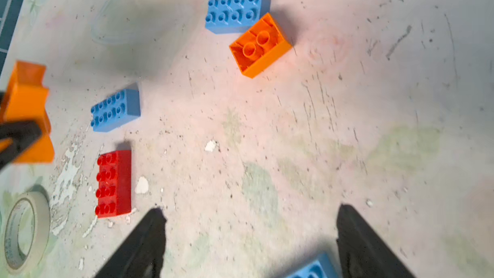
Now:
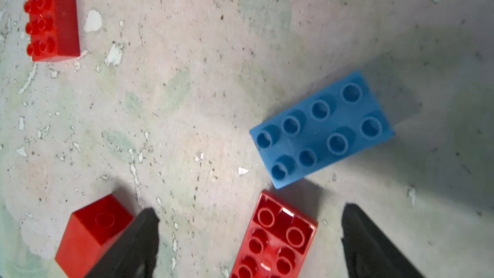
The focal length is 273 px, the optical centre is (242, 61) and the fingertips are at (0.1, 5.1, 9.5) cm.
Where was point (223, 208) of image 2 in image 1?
out of view
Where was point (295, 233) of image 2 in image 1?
out of view
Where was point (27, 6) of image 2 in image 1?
[99, 175]
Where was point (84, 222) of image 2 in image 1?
out of view
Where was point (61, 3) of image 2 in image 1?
[121, 173]
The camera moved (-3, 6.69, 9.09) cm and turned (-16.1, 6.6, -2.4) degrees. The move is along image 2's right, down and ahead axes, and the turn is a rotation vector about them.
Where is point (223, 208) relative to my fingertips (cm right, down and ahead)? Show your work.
Same point in image 1: out of view, so can't triangulate
Depth by eye ≈ 17.3 cm
Right of the camera ≈ -1.2 cm
Down from the camera ≈ 8.7 cm
From the fingertips = (right, down, depth) - fingertips = (-1.2, 8.7, 17.3) - (0.1, 5.1, 9.5) = (-1.3, 3.6, 7.8) cm
Would closing now pinch that exact spot? no
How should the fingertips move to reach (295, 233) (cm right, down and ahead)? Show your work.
Same point in image 1: out of view, so can't triangulate
Depth by eye ≈ 13.8 cm
Right of the camera ≈ 2.6 cm
Down from the camera ≈ 8.1 cm
From the fingertips = (right, down, depth) - fingertips = (2.6, 8.1, 13.8) - (0.1, 5.1, 9.5) = (2.5, 3.0, 4.3) cm
Would closing now pinch that exact spot? no
